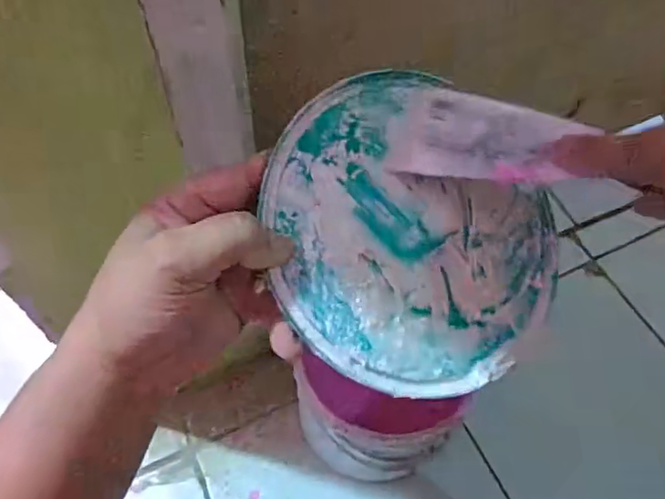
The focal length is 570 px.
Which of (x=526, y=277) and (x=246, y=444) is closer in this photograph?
(x=526, y=277)

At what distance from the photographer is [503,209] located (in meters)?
0.295

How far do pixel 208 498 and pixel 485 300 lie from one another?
18.24 inches

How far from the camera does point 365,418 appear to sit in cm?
65.8

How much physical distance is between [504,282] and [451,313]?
36mm

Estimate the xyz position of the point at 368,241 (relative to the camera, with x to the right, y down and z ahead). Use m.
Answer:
(0.017, -0.004, 0.266)

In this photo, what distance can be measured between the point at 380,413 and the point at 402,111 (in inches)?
17.89

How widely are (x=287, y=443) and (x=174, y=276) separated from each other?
1.526 ft

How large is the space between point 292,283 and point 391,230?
2.16 inches

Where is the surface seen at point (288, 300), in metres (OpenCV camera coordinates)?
(-0.019, 0.023, 0.254)

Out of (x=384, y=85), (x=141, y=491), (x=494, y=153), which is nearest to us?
(x=494, y=153)

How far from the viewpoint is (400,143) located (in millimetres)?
282

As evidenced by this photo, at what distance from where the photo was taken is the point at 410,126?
0.283m

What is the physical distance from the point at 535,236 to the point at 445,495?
436 millimetres

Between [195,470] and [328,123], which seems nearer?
[328,123]

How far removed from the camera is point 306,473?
0.634 meters

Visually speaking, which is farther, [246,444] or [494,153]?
[246,444]

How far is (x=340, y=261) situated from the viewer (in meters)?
0.261

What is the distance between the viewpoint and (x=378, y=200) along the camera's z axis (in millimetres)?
273

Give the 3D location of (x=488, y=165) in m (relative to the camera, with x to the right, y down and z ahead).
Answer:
(0.071, -0.038, 0.256)

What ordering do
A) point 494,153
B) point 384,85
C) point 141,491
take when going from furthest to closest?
point 141,491 > point 384,85 > point 494,153

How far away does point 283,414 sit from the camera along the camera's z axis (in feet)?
2.127

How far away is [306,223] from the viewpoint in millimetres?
260
